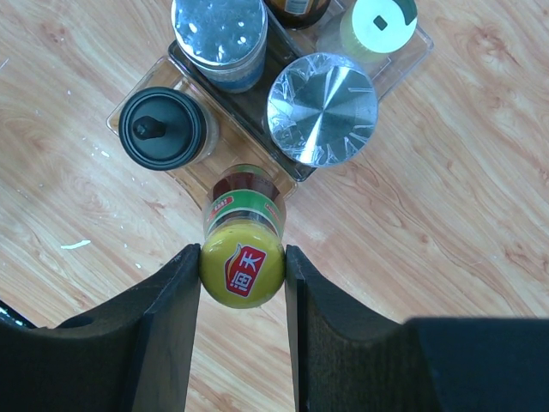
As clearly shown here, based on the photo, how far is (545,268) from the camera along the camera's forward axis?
424 millimetres

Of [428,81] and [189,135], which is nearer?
[189,135]

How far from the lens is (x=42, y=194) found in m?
0.38

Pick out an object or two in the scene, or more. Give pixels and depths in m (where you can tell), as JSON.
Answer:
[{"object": "blue-labelled jar", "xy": [220, 34], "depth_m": 0.217}, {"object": "black-capped jar", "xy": [162, 127], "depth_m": 0.263}, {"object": "yellow-capped shaker", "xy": [378, 21], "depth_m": 0.259}, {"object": "clear tray", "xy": [185, 174]}, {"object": "brown sauce bottle", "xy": [244, 206], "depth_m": 0.164}, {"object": "silver-lidded jar", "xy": [322, 109], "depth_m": 0.224}]

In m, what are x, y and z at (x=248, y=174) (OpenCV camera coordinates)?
(-0.015, -0.018, 0.209)

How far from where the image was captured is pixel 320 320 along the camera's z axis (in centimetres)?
7.4

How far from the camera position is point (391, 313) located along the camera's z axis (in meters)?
0.43

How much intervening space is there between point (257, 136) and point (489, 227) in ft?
0.91

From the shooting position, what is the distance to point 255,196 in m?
0.18

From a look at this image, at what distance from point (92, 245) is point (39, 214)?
0.214ft

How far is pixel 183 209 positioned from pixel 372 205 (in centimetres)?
20.3

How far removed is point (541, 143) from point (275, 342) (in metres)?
0.36

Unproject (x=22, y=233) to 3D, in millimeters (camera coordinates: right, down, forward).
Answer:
(-276, 30, 390)

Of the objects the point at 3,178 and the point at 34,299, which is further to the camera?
the point at 34,299

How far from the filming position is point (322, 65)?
0.718ft

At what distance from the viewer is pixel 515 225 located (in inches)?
16.24

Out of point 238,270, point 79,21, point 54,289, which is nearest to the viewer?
point 238,270

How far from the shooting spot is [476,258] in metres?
0.42
